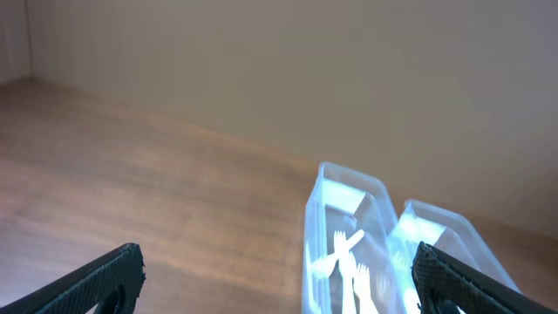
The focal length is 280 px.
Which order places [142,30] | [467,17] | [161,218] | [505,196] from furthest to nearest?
1. [505,196]
2. [142,30]
3. [467,17]
4. [161,218]

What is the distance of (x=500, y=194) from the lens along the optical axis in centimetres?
73.8

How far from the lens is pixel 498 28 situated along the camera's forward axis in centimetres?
53.9

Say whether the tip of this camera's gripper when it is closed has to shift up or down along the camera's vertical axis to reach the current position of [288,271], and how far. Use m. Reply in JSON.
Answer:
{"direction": "down", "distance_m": 0.137}

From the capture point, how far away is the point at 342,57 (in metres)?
0.585

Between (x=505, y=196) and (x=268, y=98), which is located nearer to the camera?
(x=268, y=98)

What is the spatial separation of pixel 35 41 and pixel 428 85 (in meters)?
0.849

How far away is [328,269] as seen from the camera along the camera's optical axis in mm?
449

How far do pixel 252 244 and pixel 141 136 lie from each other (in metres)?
0.333

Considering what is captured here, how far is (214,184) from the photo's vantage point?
532 mm

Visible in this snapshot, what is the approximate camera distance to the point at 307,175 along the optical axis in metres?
0.662

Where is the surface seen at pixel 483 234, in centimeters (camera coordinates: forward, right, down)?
(69.6, 50.7, 19.0)

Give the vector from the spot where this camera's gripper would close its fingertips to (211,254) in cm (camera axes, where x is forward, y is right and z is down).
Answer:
(31.1, -9.7, 10.5)

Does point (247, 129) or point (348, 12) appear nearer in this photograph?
point (348, 12)

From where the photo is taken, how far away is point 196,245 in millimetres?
410

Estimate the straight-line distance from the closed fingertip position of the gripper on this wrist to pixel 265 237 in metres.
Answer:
0.383

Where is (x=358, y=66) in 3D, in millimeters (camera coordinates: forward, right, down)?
(592, 166, -191)

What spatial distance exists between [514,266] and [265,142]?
0.630 m

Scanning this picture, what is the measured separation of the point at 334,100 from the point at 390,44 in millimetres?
156

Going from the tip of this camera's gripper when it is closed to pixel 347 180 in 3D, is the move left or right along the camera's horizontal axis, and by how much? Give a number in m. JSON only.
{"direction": "right", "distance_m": 0.128}

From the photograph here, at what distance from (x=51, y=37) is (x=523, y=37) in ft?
3.152

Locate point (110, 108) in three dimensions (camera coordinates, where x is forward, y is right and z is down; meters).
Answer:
(0.634, -0.382, -0.111)

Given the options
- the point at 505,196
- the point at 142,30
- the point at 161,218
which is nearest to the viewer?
the point at 161,218

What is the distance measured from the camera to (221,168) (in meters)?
0.580

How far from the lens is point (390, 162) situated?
70.6cm

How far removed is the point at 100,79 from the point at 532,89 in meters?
0.945

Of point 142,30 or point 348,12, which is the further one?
point 142,30
